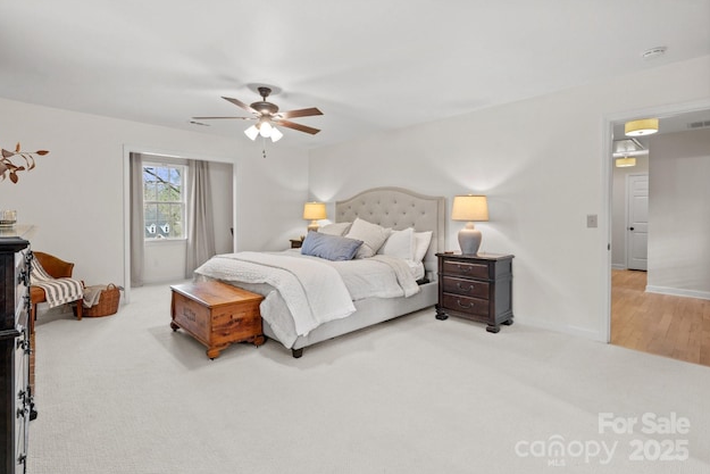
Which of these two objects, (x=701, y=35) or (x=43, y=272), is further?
(x=43, y=272)

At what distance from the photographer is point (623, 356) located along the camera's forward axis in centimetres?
309

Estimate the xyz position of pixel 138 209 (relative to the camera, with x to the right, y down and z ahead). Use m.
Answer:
(-3.55, -0.45, 5.96)

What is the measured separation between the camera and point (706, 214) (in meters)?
5.25

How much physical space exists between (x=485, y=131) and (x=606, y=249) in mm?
1772

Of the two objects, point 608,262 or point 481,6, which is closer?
point 481,6

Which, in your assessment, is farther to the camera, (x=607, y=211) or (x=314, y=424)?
(x=607, y=211)

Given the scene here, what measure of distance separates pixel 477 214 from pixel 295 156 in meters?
3.80

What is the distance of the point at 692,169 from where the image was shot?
539 centimetres

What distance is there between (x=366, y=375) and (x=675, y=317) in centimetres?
391

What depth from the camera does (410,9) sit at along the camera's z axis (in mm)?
2214

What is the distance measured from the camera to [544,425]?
6.83 ft

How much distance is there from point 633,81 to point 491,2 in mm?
1966

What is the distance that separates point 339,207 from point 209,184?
2557mm

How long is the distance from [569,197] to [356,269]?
87.8 inches

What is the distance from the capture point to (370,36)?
8.35ft

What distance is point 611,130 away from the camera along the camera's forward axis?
11.3 ft

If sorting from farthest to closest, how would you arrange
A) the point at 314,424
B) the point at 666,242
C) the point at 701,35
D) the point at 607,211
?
the point at 666,242 → the point at 607,211 → the point at 701,35 → the point at 314,424

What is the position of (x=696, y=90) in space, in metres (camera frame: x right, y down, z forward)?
(2.73, -1.17, 2.95)

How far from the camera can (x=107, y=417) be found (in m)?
2.13

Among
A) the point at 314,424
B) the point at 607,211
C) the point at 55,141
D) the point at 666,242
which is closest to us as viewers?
the point at 314,424

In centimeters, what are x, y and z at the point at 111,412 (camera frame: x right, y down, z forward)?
(-146, 105, 219)

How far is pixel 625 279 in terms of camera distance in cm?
668
